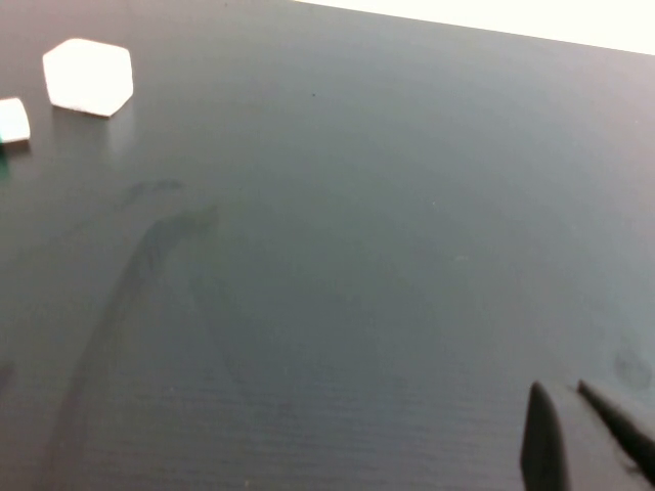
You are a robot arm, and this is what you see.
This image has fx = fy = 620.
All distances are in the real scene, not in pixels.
distance from pixel 124,188 to pixel 513,249? Use a full sentence. As the crow flies, pixel 124,188 to pixel 513,249 is 186 mm.
I'd like the distance from the camera to pixel 348,155. Use a full sentence. From where the picture was taken, pixel 348,155 is about 339 mm away.
In this image, which is closer: pixel 125,382 or pixel 513,249? Use a full sentence. Checking pixel 125,382 against pixel 513,249, the one with less depth is pixel 125,382.
At what distance from the camera does pixel 346,118 appear? Use a full sentence. The distance from the camera to pixel 346,118 is 370 mm.
